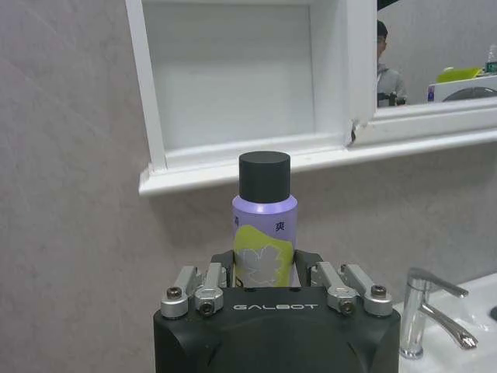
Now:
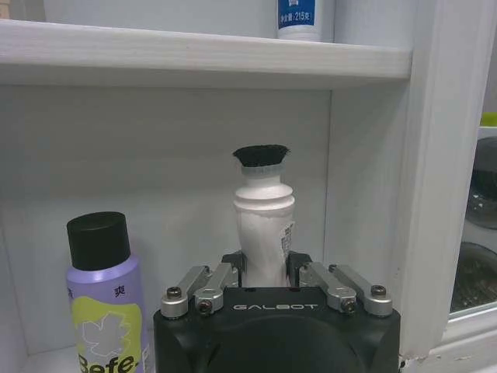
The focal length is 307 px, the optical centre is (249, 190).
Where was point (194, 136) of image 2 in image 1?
[241, 34]
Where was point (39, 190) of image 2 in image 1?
[170, 61]
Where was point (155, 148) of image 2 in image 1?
[222, 40]
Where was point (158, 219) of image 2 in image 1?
[225, 79]
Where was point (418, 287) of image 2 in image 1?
[358, 89]
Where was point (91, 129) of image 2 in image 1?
[192, 29]
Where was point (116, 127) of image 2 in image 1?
[204, 28]
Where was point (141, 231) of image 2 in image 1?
[217, 85]
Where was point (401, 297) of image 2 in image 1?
[350, 94]
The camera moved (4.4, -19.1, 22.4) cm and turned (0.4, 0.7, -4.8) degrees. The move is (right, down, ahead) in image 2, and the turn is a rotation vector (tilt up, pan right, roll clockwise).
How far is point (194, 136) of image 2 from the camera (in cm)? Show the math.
Same point in image 1: (241, 34)
Lens distortion: small
Without the rotation = (241, 34) rotated by (-0.4, -0.7, 4.8) degrees = (250, 36)
Parallax in y = 36 - 136 = -100 px
Pixels from centre = 36 - 190 = -154 px
Depth = (focal length × move down - pixels from centre × move ahead) / parallax = (307 × (-19.1) - (-154) × 22.4) / (-100) = (-5863.7 - (-3449.6)) / (-100) = -2414.1 / (-100) = 24.1 cm
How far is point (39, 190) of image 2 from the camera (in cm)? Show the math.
Same point in image 1: (170, 61)
Lens distortion: small
Without the rotation = (170, 61) rotated by (-0.4, -0.7, 4.8) degrees = (177, 57)
Parallax in x = 177 - 39 = 138 px
Pixels from centre = 177 - 249 = -72 px
Depth = (focal length × move right - pixels from centre × move ahead) / parallax = (307 × 4.4 - (-72) × 22.4) / 138 = (1350.8 - (-1612.8)) / 138 = 2963.6 / 138 = 21.5 cm
